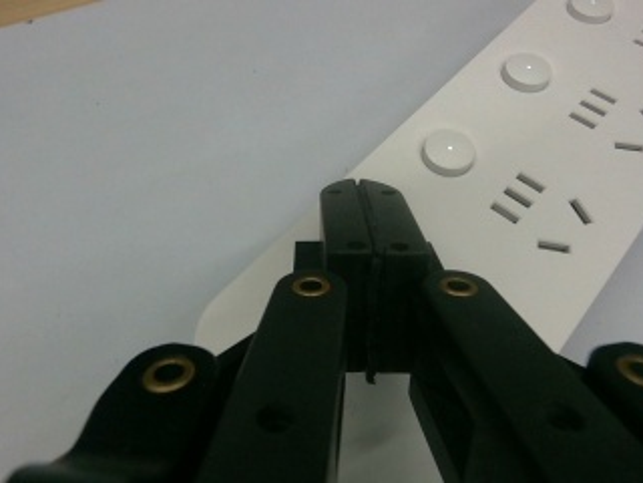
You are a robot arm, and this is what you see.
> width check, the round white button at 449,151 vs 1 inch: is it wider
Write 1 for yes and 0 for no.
0
